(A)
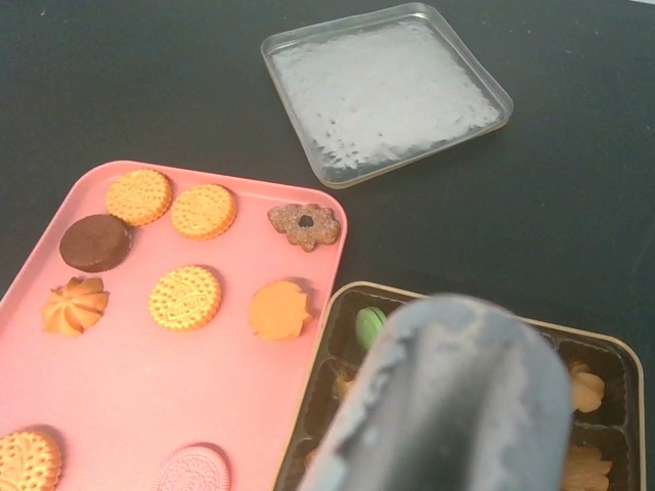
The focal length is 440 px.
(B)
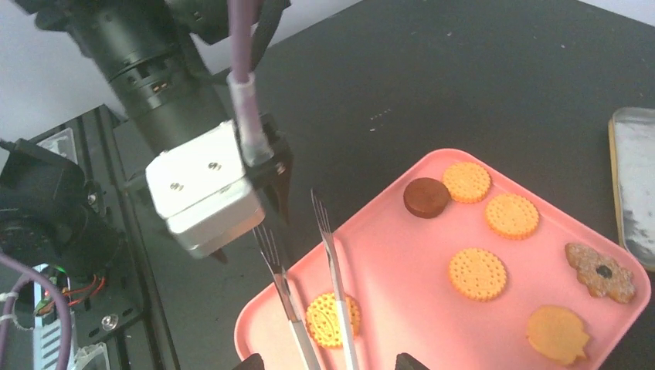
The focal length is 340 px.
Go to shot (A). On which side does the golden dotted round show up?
Left.

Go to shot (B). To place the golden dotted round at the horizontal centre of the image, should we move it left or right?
Left.

